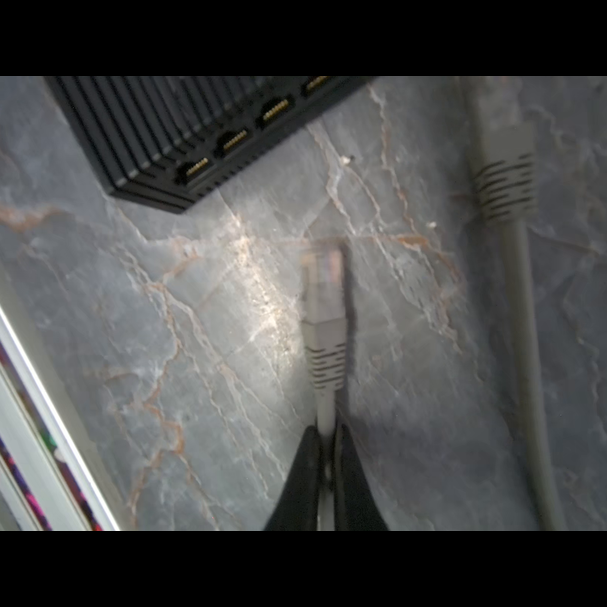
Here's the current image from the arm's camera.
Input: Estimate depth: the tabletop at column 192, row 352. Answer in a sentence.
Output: That's 10.5 cm.
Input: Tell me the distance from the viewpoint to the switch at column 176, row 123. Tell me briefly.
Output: Approximately 6.5 cm.
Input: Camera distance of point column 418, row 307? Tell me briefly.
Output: Looks like 8.3 cm.
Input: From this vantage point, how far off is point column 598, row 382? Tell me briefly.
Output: Looks like 7.4 cm.
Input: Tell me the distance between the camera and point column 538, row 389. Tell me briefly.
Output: Approximately 7.8 cm.
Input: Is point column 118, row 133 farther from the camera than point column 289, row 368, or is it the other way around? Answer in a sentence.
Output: Point column 289, row 368 is further away.
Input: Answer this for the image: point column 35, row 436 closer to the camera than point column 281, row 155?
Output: No
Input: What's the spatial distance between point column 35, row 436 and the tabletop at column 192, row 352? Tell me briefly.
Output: Somewhere around 10.2 cm.
